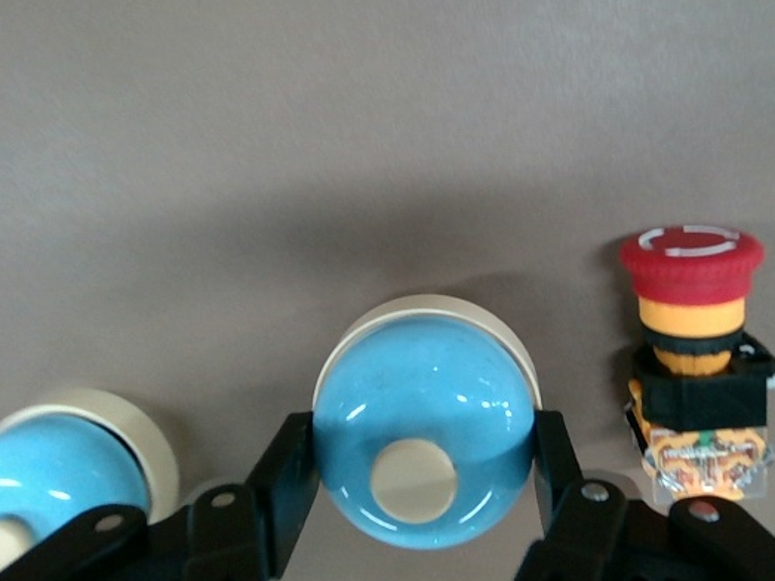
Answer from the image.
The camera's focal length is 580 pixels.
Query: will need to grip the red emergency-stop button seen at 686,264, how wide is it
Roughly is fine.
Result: approximately 34 millimeters
